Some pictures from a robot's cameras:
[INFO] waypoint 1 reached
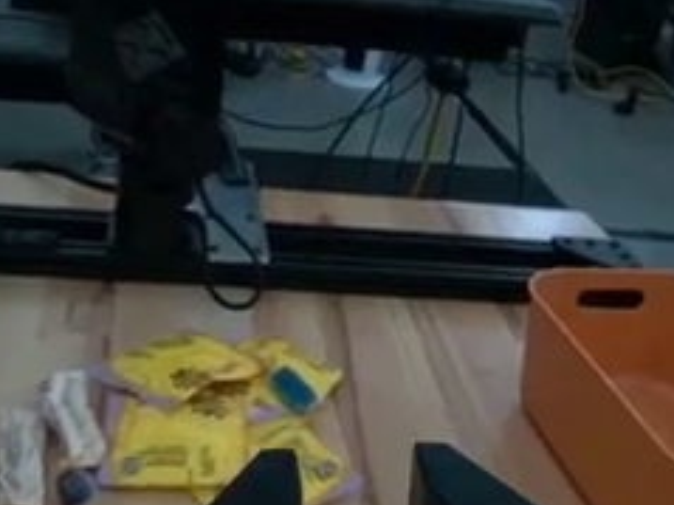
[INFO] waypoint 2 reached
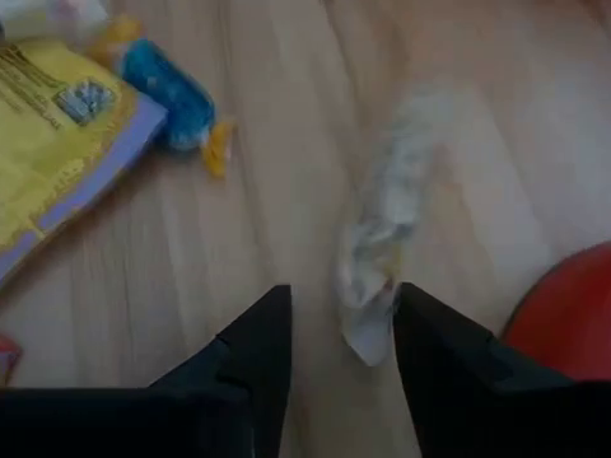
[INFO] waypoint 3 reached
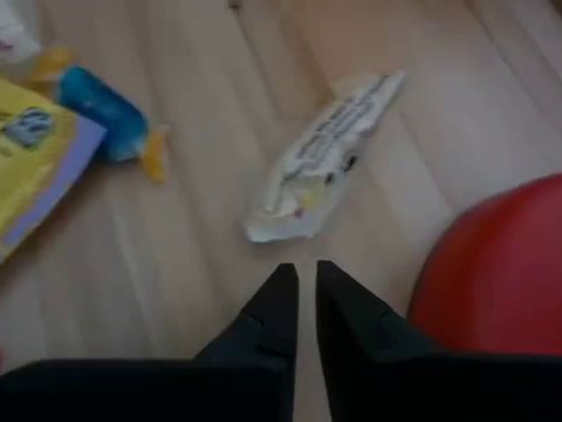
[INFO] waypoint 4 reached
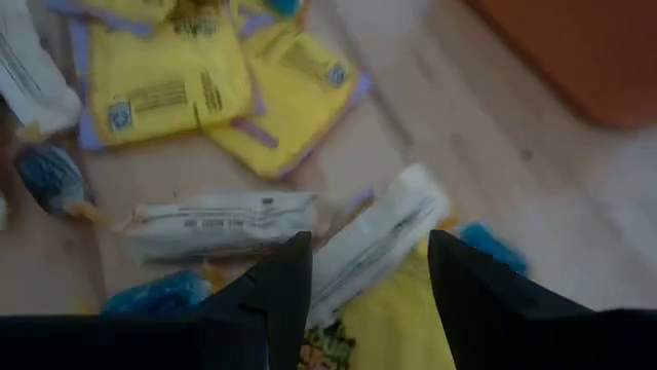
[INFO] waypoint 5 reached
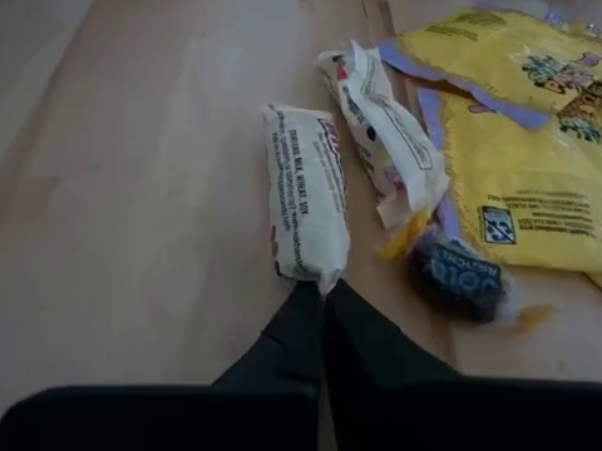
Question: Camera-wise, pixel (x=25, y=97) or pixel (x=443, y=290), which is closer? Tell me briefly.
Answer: Going with pixel (x=443, y=290).

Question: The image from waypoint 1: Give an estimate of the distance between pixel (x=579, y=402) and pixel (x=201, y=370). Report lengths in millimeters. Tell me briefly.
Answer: roughly 209 mm

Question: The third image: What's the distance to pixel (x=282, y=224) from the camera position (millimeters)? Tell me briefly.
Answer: Its depth is about 120 mm.

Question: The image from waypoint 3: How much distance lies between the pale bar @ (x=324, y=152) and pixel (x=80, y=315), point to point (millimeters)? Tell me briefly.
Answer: 91 mm

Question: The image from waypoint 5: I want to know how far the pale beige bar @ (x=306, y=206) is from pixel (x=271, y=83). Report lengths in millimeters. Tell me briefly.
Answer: Best guess: 72 mm.

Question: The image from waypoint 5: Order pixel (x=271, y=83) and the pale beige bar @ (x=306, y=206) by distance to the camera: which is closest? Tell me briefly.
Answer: The pale beige bar @ (x=306, y=206) is closest.

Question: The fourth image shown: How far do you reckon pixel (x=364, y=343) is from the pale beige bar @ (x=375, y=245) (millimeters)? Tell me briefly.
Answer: It's about 34 mm.

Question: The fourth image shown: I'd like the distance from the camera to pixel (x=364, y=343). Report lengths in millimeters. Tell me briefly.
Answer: Around 114 mm.

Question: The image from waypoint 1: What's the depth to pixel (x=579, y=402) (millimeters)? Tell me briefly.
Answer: Roughly 497 mm.

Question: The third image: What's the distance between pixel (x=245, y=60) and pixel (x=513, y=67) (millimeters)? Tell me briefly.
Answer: The distance is about 124 mm.

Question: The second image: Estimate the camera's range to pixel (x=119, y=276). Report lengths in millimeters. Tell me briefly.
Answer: That's 105 mm.

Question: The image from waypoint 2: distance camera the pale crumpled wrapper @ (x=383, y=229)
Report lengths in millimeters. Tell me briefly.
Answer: About 119 mm.

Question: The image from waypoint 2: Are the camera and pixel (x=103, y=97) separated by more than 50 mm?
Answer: Yep.

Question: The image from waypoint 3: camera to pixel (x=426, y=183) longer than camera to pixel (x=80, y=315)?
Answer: Yep.

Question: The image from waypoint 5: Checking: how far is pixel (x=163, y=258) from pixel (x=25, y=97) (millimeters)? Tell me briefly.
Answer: The distance is about 83 mm.

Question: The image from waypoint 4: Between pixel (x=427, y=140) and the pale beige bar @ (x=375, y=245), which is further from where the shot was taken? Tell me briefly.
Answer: Farther: pixel (x=427, y=140)

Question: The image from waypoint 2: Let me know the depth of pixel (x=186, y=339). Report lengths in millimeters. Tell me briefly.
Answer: It's about 103 mm away.

